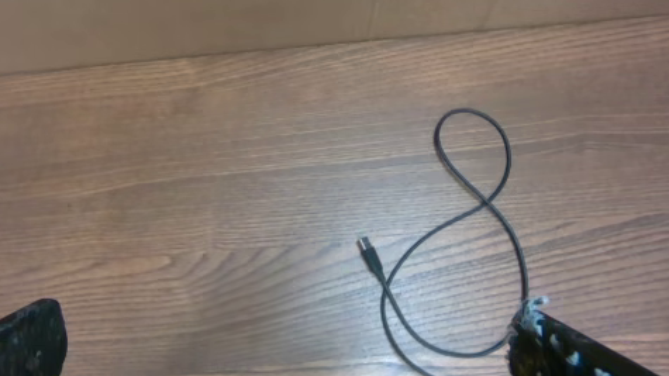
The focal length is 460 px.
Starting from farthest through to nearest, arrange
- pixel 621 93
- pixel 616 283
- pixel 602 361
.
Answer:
pixel 621 93 → pixel 616 283 → pixel 602 361

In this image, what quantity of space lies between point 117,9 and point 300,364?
42.7 cm

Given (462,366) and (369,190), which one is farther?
(369,190)

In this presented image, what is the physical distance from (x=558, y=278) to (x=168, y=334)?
0.415 metres

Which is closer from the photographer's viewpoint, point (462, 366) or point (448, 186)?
point (462, 366)

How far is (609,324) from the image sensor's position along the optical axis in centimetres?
49.6

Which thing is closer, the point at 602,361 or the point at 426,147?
the point at 602,361

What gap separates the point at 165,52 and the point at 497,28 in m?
0.430

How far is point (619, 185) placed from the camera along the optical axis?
1.779 ft

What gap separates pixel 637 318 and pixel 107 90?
2.137 feet

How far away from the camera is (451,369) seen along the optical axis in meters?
0.476

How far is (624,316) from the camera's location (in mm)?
499

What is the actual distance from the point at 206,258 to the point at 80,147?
21.3 cm

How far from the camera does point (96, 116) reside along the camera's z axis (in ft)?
1.781

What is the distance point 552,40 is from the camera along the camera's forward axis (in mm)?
599

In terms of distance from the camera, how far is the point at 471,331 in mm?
487

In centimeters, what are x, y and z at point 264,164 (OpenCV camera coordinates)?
(-8.4, -2.8, 53.3)

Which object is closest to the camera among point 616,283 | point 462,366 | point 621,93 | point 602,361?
point 602,361

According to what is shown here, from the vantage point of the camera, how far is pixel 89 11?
47.5cm

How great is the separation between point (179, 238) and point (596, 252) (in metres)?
0.453

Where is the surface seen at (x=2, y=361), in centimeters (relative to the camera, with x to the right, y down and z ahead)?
(-5.5, 2.9, 7.2)

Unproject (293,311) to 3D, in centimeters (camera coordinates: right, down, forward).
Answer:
(-4.4, 13.0, 48.5)

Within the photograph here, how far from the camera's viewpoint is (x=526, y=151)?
551 mm
